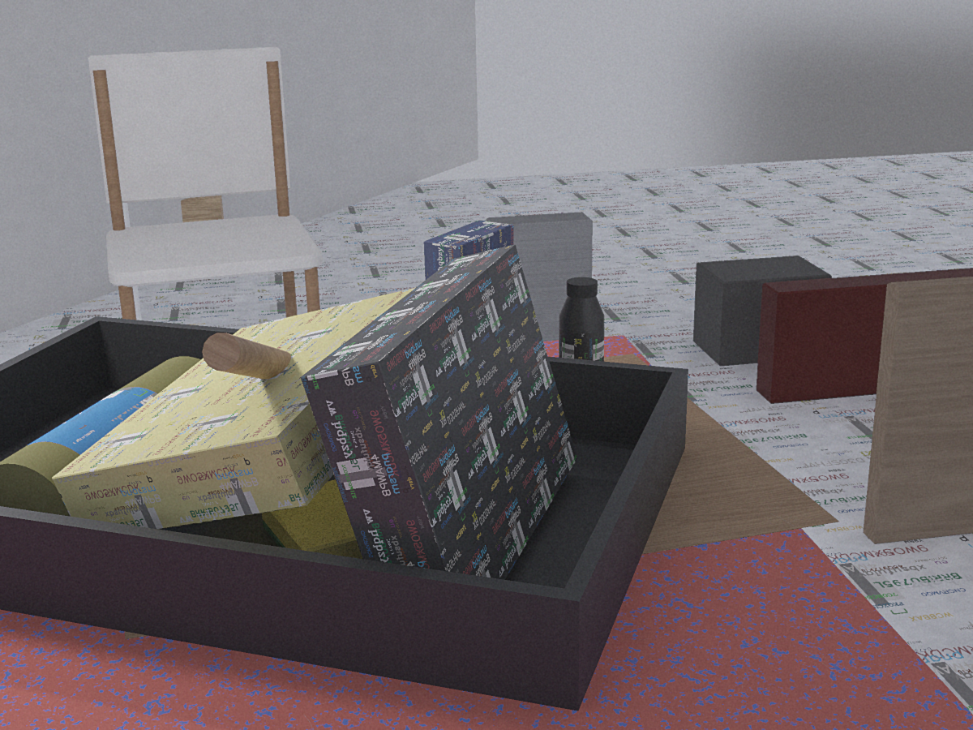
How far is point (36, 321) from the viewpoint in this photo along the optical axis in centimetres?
368.5

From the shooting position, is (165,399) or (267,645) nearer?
(267,645)

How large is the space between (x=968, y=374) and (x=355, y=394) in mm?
1743

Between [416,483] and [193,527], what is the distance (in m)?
0.286

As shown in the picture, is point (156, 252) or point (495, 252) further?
point (156, 252)

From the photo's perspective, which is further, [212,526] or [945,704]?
[212,526]

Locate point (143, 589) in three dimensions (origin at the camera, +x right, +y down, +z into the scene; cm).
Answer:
(-22.6, 14.8, 80.3)

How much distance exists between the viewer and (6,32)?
3456 millimetres

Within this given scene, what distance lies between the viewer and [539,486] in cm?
93.3

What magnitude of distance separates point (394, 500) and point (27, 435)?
0.529 metres

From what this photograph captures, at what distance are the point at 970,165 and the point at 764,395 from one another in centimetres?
327.1

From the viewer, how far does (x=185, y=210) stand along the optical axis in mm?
4203

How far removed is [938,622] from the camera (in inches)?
80.15

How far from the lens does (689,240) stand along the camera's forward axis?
175.42 inches

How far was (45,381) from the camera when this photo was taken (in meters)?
1.149

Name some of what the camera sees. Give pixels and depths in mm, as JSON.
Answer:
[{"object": "bottle", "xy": [581, 322], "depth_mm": 1174}]

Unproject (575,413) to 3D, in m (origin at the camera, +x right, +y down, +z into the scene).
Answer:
(0.080, 0.043, 1.095)

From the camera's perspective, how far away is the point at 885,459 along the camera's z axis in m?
2.228
